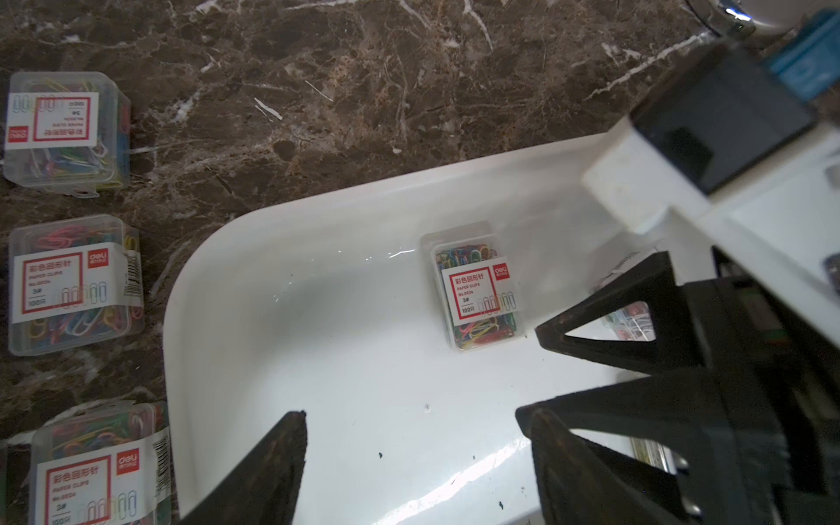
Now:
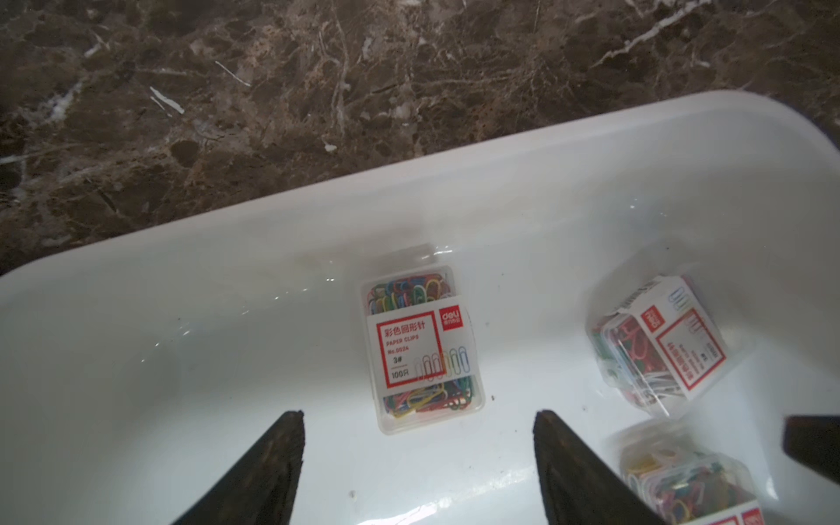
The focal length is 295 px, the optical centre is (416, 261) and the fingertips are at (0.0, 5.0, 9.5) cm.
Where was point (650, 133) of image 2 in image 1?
[622, 148]
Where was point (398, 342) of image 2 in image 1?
[465, 288]
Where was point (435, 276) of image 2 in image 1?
[484, 244]
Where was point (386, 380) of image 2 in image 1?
[459, 314]
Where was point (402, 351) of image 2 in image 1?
[468, 293]
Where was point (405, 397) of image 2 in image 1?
[468, 330]
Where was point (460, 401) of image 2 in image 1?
[507, 332]
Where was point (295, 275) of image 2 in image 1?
[380, 243]
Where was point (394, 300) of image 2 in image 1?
[458, 260]
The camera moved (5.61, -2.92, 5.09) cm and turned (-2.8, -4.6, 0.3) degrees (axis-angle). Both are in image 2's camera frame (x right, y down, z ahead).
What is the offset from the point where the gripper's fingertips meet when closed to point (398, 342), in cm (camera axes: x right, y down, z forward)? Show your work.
In image 1: (465, 288)
Lens distortion: small
With the camera's turn undone = (465, 288) rotated by (2.8, 4.6, -0.3) degrees = (490, 274)
Parallax in x = 490 - 398 = 92 px
Pixels from centre = 490 - 416 = 74 px
Depth = (focal length · move right - pixels from centre · move ahead) / parallax = (295 · 5.61 - 74 · 5.09) / 92 = (1654.95 - 376.66) / 92 = 1278.29 / 92 = 13.9 cm
Right of the camera ≈ -0.9 cm
Down from the camera ≈ 3.5 cm
From the fingertips = (right, down, depth) - fingertips = (-0.9, 3.5, 13.9) - (0.0, 5.0, 9.5) = (-0.9, -1.5, 4.4) cm
Is that point where the fingertips would close? no
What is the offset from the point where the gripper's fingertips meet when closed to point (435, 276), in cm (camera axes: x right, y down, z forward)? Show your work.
In image 1: (484, 244)
Lens distortion: small
With the camera's turn undone = (484, 244) rotated by (2.8, 4.6, -0.3) degrees = (510, 229)
Parallax in x = 510 - 435 = 75 px
Pixels from centre = 510 - 416 = 94 px
Depth = (focal length · move right - pixels from centre · move ahead) / parallax = (295 · 5.61 - 94 · 5.09) / 75 = (1654.95 - 478.46) / 75 = 1176.49 / 75 = 15.7 cm
Right of the camera = (x - centre x) · depth / focal length = (435 - 416) · 15.7 / 295 = 1.0 cm
Down from the camera = (y - centre y) · depth / focal length = (276 - 261) · 15.7 / 295 = 0.8 cm
From the fingertips = (right, down, depth) - fingertips = (1.0, 0.8, 15.7) - (0.0, 5.0, 9.5) = (1.0, -4.2, 6.2) cm
Is that point where the fingertips would close? no
